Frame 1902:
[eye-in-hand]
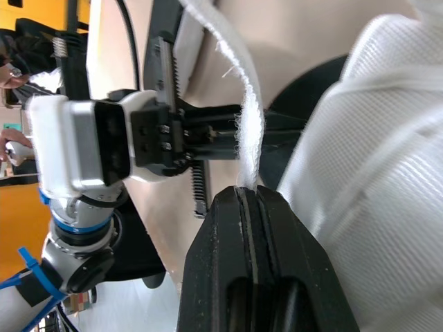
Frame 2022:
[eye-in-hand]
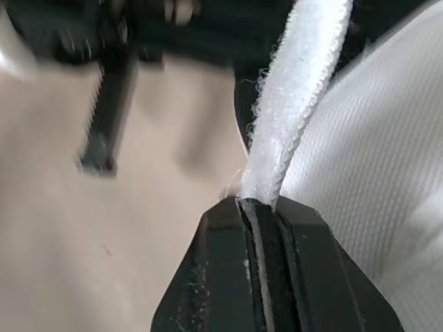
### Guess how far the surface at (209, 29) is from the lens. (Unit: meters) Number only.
0.144

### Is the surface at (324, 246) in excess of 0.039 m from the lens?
yes

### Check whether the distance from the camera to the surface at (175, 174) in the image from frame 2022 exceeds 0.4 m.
no

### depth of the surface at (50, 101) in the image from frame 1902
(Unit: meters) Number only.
0.116

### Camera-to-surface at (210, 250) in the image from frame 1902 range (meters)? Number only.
0.062

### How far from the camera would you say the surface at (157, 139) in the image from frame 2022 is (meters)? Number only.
0.205

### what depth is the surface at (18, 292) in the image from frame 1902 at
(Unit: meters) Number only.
0.292

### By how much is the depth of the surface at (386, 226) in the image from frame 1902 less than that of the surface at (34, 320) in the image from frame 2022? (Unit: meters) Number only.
0.153

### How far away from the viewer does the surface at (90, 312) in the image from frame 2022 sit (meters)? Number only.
0.207

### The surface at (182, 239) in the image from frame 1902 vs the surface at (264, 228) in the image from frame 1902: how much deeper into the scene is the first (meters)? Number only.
0.233

